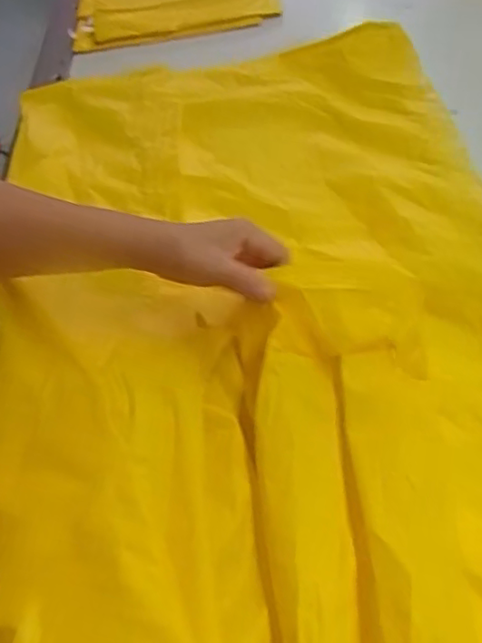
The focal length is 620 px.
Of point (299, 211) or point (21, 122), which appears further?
point (21, 122)

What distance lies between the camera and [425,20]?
88.3cm

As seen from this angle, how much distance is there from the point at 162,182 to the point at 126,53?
0.306 m

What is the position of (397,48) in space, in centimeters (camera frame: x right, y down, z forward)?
(18.0, -31.6, 69.3)

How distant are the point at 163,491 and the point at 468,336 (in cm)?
27.4

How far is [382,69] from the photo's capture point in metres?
0.695

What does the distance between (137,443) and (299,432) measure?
11.5 cm

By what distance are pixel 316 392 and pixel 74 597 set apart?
198mm

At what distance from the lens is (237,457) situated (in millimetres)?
449

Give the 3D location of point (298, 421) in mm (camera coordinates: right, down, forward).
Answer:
(38, 66, 416)

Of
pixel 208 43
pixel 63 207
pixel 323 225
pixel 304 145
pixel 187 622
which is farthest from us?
pixel 208 43

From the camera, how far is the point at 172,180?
61.9cm

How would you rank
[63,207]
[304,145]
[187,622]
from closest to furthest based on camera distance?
1. [187,622]
2. [63,207]
3. [304,145]

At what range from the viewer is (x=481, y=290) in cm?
52.3

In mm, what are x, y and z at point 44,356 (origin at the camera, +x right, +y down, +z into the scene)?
(-151, 26, 479)

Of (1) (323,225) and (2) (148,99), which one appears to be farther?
(2) (148,99)

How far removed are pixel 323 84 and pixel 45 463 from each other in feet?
1.724

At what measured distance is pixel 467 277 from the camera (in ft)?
1.740

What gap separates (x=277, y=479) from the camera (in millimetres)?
400

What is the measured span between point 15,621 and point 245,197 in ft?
1.353

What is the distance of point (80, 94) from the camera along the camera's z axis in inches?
28.65

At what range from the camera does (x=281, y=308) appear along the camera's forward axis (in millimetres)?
451

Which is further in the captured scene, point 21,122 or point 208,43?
point 208,43
